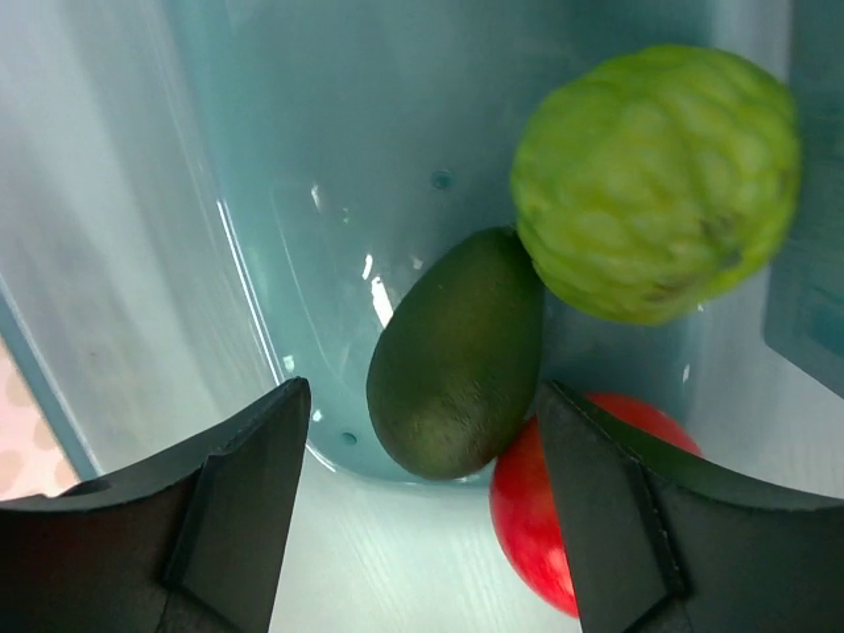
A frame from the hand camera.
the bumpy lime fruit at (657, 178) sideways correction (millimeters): right 53
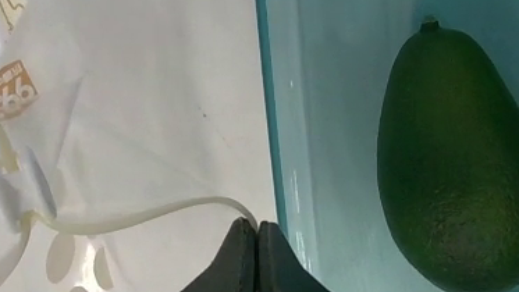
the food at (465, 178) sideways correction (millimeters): right 68
